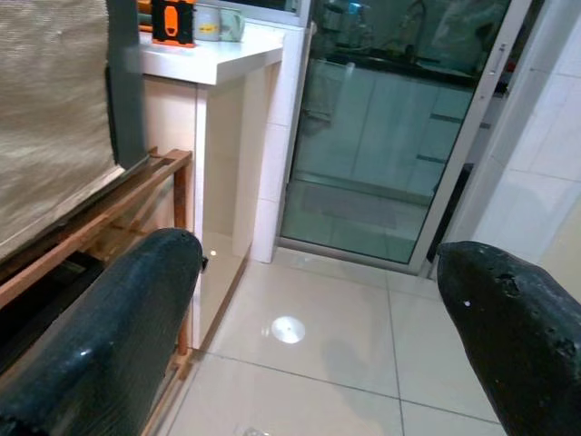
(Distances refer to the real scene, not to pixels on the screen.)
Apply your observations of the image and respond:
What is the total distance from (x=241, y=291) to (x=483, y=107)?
0.93 metres

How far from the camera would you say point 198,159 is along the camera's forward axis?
67.3cm

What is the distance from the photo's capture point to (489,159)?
1.09 metres

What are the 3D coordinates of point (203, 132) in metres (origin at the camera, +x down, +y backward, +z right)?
(-0.146, -0.648, -0.153)

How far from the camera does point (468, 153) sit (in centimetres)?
114.9

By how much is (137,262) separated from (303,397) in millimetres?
952

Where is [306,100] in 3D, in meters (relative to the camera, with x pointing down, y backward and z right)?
(-0.375, -1.201, 0.053)

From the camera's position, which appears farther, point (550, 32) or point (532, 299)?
point (550, 32)

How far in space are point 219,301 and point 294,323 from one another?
0.797ft

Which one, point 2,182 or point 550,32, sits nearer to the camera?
point 2,182

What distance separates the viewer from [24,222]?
13.35 inches

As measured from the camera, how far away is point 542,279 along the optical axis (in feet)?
0.23

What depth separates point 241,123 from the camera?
33.44 inches

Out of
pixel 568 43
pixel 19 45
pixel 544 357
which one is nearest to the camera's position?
pixel 544 357

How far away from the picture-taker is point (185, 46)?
708 millimetres

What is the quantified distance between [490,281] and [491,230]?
1160 mm

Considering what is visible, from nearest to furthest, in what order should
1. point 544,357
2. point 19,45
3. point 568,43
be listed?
point 544,357 → point 19,45 → point 568,43

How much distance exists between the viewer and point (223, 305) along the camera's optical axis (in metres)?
1.11

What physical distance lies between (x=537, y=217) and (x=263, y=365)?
879 mm

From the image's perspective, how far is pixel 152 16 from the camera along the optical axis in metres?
0.68

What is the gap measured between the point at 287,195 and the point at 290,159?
182mm

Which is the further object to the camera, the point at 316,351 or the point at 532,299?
the point at 316,351

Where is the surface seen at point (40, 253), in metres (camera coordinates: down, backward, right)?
(0.039, -0.370, -0.253)
